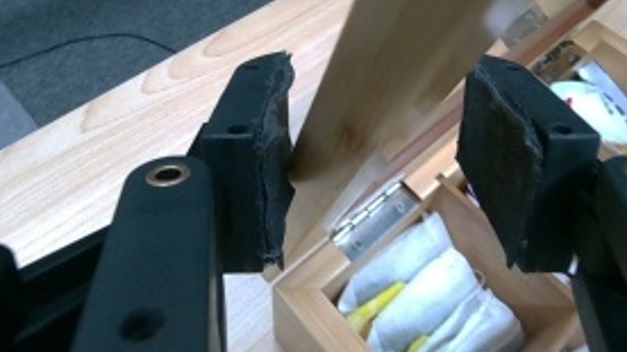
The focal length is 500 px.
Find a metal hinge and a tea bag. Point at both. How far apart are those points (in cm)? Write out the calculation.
Metal hinge: at (378, 214), depth: about 19.2 cm
Tea bag: at (441, 285), depth: about 20.2 cm
Gap across the image: about 4.1 cm
Depth gap = 20.2 - 19.2 = 1.0 cm
Distance = sqrt(gap across the image^2 + depth gap^2) = sqrt(4.1^2 + 1.0^2) = 4.2 cm
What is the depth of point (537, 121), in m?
0.08
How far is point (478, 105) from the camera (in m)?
0.10
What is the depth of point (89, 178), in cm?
26.9
